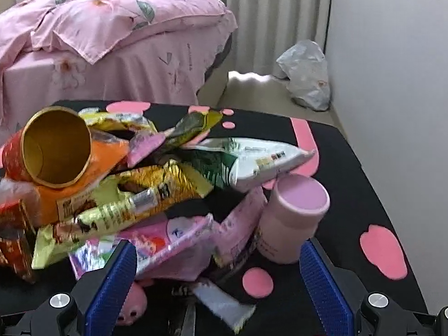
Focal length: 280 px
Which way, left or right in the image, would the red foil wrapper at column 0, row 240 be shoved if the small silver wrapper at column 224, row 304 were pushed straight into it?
left
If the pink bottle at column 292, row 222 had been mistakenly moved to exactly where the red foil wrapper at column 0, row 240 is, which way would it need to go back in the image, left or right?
right
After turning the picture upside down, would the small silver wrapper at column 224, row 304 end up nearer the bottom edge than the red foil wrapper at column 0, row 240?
no
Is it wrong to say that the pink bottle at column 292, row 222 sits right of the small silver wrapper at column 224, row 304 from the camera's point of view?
no
